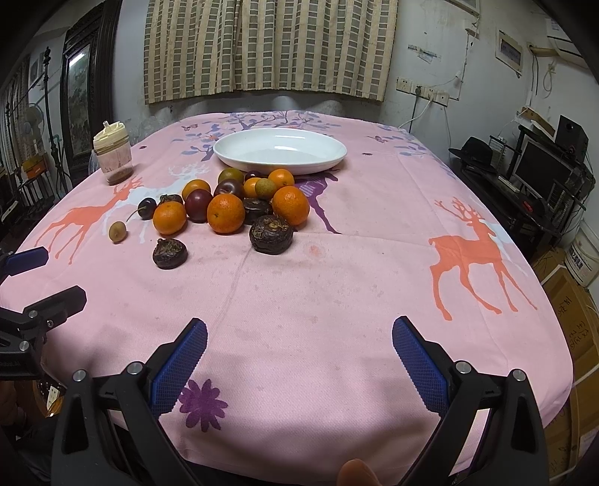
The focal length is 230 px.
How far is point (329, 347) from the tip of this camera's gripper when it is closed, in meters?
0.041

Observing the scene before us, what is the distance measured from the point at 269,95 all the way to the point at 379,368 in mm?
1353

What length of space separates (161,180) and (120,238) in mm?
170

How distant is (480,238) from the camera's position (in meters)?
0.269

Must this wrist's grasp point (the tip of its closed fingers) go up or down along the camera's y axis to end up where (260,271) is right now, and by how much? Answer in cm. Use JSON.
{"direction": "up", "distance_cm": 2.1}

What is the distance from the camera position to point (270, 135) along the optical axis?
48.7 cm

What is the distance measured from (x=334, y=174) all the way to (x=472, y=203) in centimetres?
27.7

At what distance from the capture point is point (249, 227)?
0.255m

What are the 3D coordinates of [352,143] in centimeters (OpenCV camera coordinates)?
(13.5, -29.1, 54.2)

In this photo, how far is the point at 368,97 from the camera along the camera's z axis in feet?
3.068

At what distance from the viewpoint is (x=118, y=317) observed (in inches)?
5.94

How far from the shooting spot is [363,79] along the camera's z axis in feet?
2.892

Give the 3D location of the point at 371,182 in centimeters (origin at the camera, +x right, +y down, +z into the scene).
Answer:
(12.2, -12.5, 37.0)

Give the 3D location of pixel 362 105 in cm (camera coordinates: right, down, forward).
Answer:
(34.6, -83.6, 106.2)

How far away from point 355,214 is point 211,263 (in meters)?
0.186

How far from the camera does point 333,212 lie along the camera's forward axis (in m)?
0.292

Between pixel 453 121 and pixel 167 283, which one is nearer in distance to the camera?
pixel 167 283

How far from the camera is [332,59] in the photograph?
87.4 centimetres

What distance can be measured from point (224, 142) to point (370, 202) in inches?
12.53

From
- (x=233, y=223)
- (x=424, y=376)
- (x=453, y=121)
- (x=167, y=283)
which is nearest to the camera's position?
(x=424, y=376)

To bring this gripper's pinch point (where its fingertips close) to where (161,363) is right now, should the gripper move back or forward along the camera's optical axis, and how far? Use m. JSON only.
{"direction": "back", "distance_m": 0.063}

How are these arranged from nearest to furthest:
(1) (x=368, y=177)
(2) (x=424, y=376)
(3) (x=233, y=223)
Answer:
(2) (x=424, y=376), (3) (x=233, y=223), (1) (x=368, y=177)

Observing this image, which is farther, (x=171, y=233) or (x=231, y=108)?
(x=231, y=108)

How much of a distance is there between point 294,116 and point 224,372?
0.807 m

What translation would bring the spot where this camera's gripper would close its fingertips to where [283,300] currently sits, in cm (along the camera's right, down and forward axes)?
(-1.5, 0.1, 5.5)

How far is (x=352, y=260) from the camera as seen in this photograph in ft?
0.742

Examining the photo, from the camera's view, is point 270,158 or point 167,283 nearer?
point 167,283
